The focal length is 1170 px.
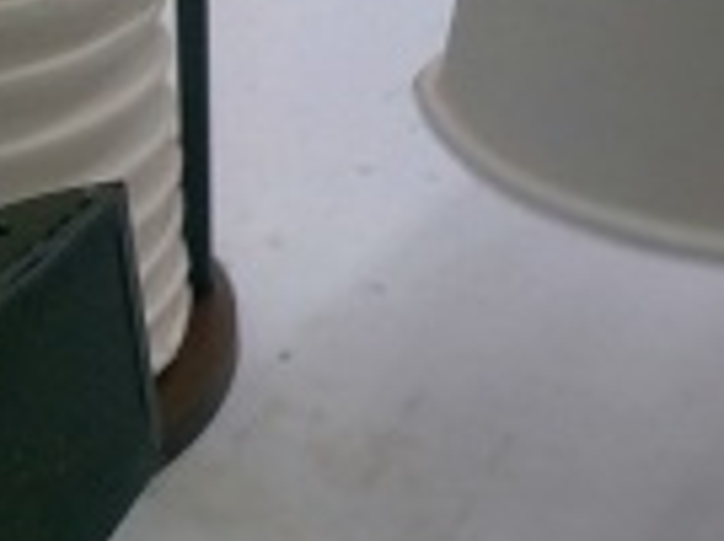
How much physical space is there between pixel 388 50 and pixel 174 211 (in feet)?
0.55

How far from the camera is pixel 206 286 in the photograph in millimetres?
274

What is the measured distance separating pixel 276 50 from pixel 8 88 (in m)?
0.21

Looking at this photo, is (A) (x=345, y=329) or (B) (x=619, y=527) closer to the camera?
(B) (x=619, y=527)

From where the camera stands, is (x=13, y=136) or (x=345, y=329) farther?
(x=345, y=329)

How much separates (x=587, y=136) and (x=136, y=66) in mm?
113

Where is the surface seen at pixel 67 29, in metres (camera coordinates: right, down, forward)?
(-0.047, -0.040, 0.201)

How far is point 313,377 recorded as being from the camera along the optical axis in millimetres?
268

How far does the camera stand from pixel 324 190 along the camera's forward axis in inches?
13.03

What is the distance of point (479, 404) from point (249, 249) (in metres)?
0.08

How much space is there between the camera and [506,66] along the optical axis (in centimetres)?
13.9

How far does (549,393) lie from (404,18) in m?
0.20

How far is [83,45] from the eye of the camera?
0.21 meters

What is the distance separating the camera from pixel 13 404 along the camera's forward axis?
0.08m

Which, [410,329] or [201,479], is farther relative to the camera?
[410,329]

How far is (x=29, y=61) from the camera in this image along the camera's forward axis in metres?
0.20

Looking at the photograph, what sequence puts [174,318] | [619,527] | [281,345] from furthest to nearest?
[281,345] > [174,318] > [619,527]

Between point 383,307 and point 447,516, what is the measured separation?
0.225ft

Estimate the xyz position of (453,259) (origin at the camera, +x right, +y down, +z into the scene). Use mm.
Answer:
(24, -3, 304)

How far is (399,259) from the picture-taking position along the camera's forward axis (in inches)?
11.96

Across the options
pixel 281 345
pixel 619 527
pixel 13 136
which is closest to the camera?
pixel 13 136

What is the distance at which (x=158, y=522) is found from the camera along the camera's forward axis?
235 mm

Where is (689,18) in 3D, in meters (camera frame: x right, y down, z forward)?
(0.035, -0.027, 0.119)
